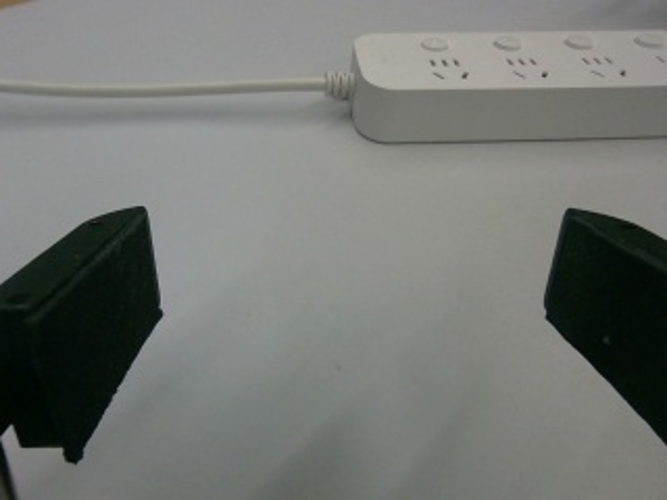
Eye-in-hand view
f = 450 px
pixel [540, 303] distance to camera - 7 in
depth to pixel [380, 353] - 6 in
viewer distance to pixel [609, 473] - 5 in
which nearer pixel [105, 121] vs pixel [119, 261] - Pixel [119, 261]
